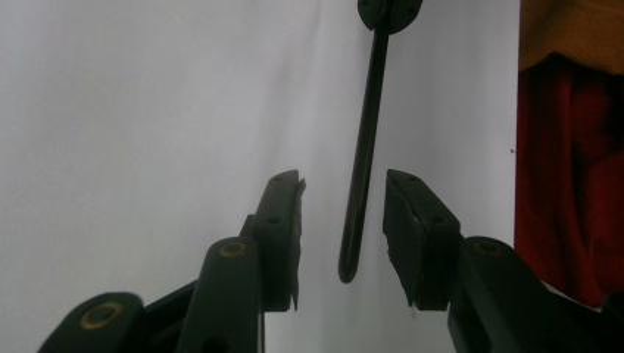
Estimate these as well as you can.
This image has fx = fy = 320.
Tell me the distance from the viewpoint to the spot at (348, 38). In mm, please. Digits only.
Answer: 176
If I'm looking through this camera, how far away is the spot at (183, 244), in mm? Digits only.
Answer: 148
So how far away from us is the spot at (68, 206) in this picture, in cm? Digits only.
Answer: 14.5
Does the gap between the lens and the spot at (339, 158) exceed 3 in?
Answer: Yes
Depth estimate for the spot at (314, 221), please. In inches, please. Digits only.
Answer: 6.2
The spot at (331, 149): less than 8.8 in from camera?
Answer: Yes
